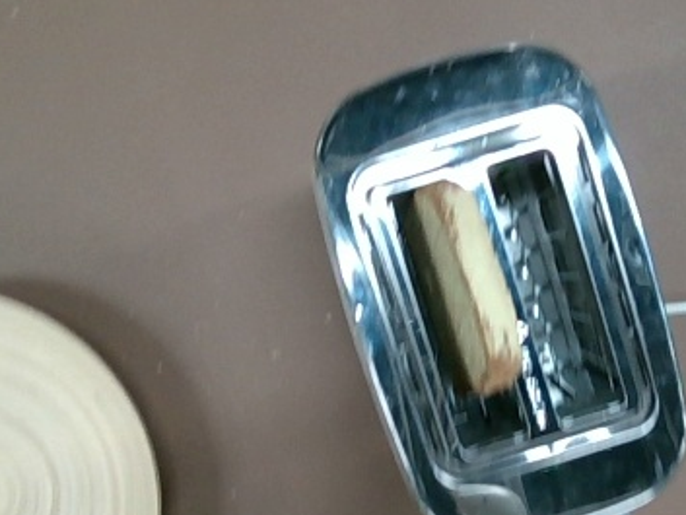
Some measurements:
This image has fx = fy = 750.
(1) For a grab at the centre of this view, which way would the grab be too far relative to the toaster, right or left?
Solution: Left.
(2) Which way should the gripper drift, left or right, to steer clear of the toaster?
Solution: Left.
